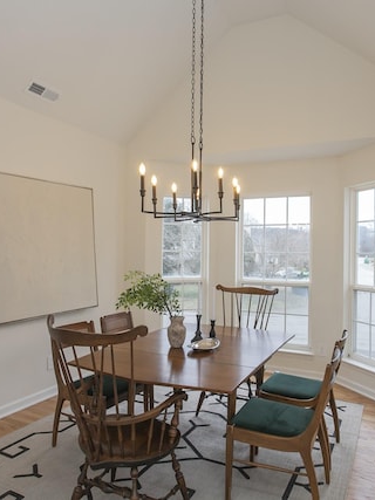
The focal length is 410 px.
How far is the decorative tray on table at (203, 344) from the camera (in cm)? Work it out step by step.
Opposite edges: (190, 344), (220, 343)
True size ≈ 20.2 cm
Size in pixels = √((220 - 190)² + (344 - 343)²) = 30 px
Distance = focal length × true size / size in pixels = 410 × 20.2 / 30 = 276.1 cm
